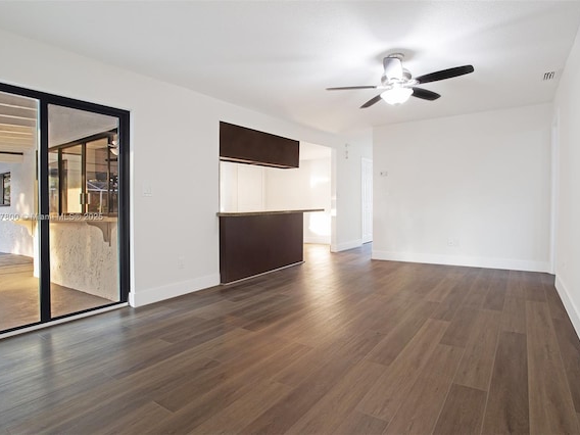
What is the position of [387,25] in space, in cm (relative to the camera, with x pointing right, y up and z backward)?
(76, 150, -258)

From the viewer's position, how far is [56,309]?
3170 millimetres

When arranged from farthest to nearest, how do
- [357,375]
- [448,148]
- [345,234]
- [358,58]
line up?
[345,234] → [448,148] → [358,58] → [357,375]

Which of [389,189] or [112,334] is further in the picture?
[389,189]

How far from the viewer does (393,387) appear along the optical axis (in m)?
1.93

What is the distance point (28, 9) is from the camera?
7.97 feet

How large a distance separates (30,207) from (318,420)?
9.84ft

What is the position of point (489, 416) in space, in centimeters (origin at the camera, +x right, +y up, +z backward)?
(100, -99, -165)

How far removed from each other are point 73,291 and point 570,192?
4.99 metres

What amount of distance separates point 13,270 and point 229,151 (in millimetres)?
2686

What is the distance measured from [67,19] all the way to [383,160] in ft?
16.6

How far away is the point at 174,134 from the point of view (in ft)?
12.9

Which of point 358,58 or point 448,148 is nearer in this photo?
point 358,58

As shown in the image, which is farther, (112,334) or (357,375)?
(112,334)

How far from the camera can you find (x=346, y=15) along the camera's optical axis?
96.8 inches

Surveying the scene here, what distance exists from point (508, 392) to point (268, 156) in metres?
4.33

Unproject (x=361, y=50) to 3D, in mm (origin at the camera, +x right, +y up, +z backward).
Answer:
(651, 1504, -2996)

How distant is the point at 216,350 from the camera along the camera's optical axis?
8.11ft

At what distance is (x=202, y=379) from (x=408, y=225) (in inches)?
192

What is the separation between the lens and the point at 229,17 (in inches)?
99.0

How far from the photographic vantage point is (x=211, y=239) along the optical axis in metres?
4.45

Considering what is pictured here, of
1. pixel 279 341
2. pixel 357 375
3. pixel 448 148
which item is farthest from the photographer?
pixel 448 148

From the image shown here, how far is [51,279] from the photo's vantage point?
123 inches
